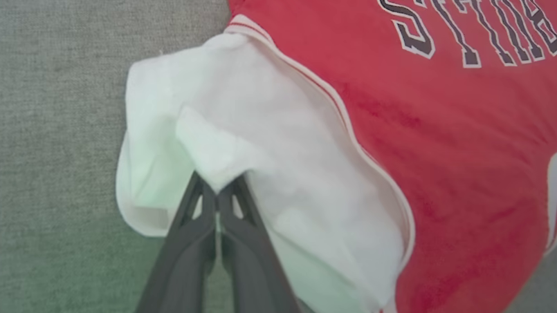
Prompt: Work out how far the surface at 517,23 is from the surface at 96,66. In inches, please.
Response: about 10.3 in

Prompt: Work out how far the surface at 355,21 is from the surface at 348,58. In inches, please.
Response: about 1.1 in

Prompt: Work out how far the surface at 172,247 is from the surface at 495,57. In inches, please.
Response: about 8.8 in

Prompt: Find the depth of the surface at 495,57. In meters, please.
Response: about 0.215 m

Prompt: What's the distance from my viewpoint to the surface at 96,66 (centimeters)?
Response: about 12.8 cm

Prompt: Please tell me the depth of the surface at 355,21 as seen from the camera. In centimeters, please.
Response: about 18.0 cm

